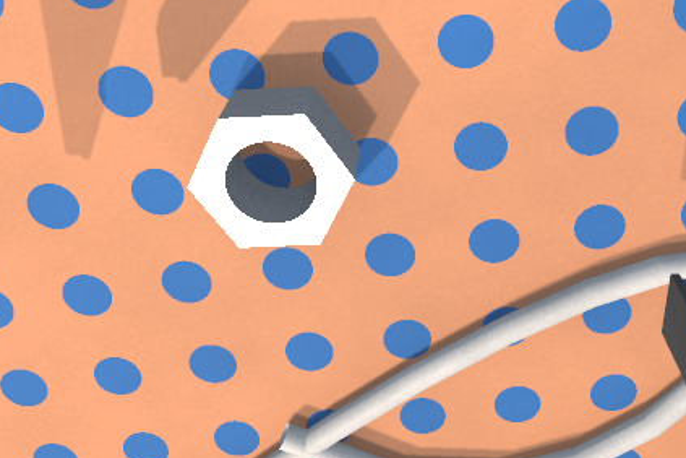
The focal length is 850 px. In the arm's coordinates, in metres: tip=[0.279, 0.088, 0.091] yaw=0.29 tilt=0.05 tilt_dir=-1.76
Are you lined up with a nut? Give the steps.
Nut: pixel (263, 202)
Going straight down, the gripper lands at: (349, 207)
Offset right in the picture ≈ -0.016 m
Offset up in the picture ≈ 0.004 m
Picture right, in the arm's axes = (cos(yaw), sin(yaw)) = (cos(0.29), sin(0.29)) = (0.958, 0.286)
Picture up, in the arm's axes = (-sin(yaw), cos(yaw)) = (-0.286, 0.958)
Move = offset right × picture right + offset up × picture up = -0.016 × (0.958, 0.286) + 0.004 × (-0.286, 0.958) = (-0.016, -0.001) m
Target = tip + move = (0.279, 0.088) + (-0.016, -0.001) = (0.263, 0.087) m
Distance to move = √((-0.016)² + (-0.001)²) = 0.016 m
Lined up (within 0.02 m)? 0.016 < 0.02, so yes
